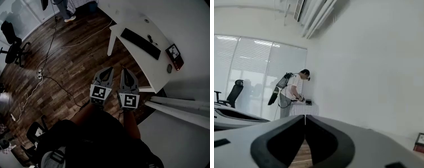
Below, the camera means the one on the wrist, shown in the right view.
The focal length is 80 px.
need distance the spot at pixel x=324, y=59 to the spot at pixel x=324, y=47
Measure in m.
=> Around 0.36 m.
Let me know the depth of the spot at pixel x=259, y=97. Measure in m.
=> Roughly 1.95 m.
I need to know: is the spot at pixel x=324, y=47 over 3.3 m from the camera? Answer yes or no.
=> no
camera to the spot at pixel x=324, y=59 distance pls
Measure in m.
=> Roughly 2.04 m from the viewpoint.
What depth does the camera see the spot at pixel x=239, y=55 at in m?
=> It's roughly 1.68 m from the lens.
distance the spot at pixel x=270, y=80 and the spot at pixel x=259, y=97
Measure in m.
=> 0.54 m or so.
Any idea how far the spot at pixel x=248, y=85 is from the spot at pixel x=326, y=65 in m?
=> 2.12 m or so.
